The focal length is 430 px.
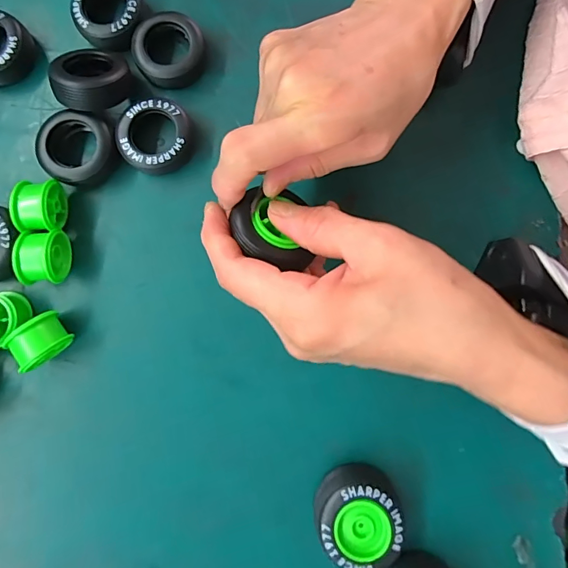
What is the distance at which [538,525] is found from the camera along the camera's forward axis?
0.295 meters

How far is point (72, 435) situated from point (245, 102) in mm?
245

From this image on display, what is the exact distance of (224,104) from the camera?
11.21 inches

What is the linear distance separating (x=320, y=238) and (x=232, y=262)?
4.3cm

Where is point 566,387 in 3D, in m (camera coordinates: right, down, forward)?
(0.111, 0.037, 0.188)

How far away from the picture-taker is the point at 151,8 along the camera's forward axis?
276 millimetres

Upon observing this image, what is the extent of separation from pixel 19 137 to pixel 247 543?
30.0 cm

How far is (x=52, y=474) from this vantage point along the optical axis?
0.286 meters

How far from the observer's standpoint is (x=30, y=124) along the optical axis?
0.902 ft

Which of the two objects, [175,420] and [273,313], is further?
[175,420]

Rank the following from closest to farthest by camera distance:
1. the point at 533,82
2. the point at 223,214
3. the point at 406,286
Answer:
the point at 406,286 → the point at 223,214 → the point at 533,82

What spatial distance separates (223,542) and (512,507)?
174 millimetres

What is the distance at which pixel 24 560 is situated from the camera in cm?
28.7

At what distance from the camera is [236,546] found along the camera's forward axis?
29.4cm

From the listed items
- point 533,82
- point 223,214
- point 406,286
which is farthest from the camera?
point 533,82

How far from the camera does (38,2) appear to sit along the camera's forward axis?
0.270 meters

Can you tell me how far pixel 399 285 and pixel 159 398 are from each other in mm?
181

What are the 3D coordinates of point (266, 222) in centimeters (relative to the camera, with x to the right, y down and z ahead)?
(-0.9, -3.5, 21.7)

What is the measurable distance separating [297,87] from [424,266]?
94 millimetres

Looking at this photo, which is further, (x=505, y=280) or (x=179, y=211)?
(x=179, y=211)

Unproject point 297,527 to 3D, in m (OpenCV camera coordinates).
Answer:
(0.007, 0.138, 0.294)

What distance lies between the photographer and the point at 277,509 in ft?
0.964

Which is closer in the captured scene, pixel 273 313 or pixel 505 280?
pixel 273 313
